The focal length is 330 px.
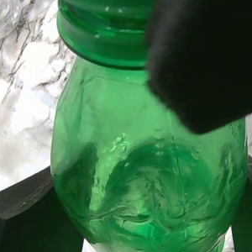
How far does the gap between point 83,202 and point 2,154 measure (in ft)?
0.764

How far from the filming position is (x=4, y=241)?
7.4 centimetres

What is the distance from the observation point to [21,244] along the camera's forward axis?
0.081 metres

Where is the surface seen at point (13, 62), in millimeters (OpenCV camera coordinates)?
(-98, -57, 305)

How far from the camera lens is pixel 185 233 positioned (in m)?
0.090

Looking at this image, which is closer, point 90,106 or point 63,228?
point 90,106

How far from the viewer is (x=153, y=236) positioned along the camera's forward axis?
89 mm

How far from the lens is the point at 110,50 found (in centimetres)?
7.0

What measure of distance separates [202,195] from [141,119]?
26 millimetres

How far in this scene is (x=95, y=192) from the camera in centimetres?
8.7

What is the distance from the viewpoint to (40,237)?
0.092m

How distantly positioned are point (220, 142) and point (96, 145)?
32mm

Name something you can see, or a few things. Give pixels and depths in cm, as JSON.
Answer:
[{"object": "green bottle", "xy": [146, 173], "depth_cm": 8.1}]

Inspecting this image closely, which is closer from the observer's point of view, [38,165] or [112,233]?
[112,233]

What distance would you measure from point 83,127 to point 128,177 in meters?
0.017

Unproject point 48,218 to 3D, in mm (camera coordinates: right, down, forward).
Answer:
(-21, 26, 97)

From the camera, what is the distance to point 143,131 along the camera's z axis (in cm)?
7.9
